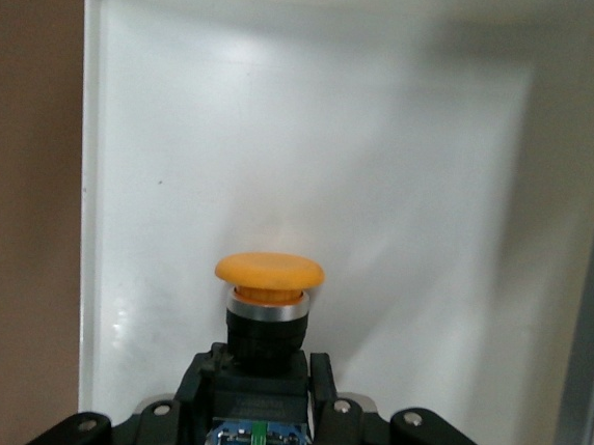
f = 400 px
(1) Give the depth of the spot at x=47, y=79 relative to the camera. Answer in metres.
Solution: ~0.165 m.
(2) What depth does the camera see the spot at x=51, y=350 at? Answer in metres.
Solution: ~0.184 m.
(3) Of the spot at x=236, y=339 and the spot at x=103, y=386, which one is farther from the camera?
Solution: The spot at x=103, y=386.
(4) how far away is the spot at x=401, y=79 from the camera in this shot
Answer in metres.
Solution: ~0.157 m.
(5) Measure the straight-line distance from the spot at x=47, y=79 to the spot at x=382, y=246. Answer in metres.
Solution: ~0.156 m.
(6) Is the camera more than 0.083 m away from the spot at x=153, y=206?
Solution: Yes.
